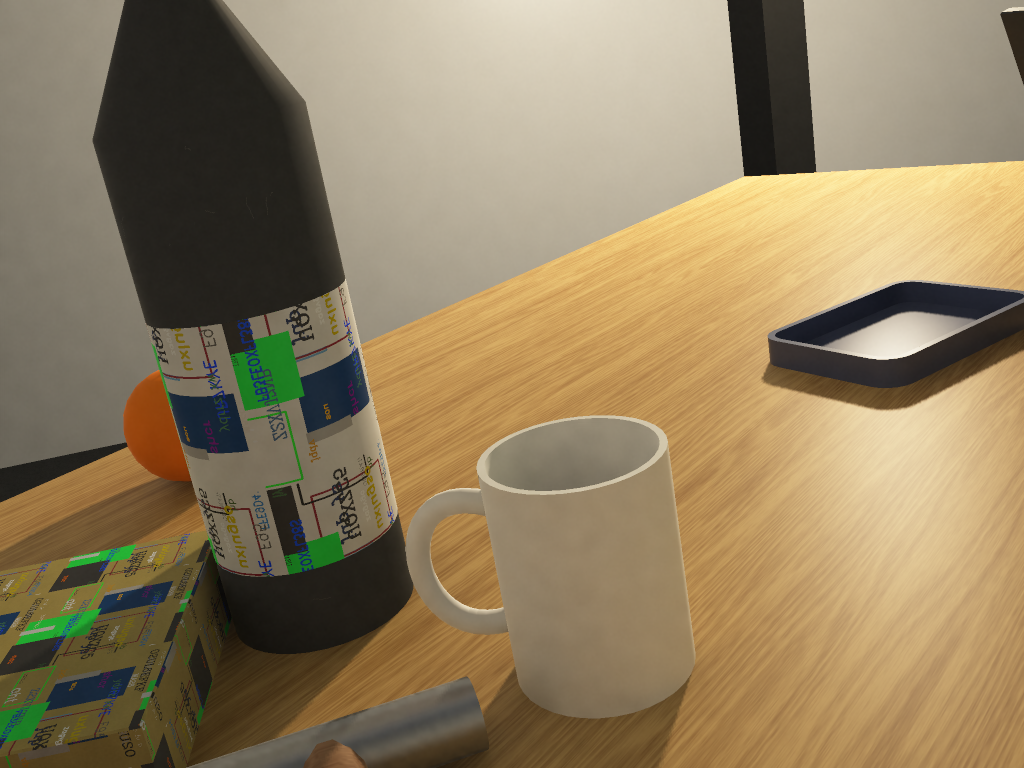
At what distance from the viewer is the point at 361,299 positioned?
3393mm

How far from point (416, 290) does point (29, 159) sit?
4.088 ft

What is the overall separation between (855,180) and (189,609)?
1.118 metres

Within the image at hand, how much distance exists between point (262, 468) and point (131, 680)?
9.7 centimetres

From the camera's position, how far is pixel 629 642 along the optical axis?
0.372 metres

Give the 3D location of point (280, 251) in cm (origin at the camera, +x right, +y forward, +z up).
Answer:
(-9.3, 41.2, 5.3)

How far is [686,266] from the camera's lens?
3.388 feet

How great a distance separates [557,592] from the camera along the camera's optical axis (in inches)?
14.44

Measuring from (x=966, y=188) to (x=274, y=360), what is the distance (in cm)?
98.4

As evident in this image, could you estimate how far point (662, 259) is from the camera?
108.0 centimetres

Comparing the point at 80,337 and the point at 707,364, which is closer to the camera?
the point at 707,364

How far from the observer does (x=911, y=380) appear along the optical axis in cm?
63.8

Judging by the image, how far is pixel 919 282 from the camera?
2.550 feet

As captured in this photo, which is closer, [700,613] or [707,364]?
[700,613]

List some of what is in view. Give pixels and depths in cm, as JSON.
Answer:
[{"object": "mug", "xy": [576, 563], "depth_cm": 36.1}]

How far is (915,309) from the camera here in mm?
767

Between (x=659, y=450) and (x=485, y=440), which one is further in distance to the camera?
(x=485, y=440)

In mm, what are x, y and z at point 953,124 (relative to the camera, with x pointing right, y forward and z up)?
(1526, 3532, 897)
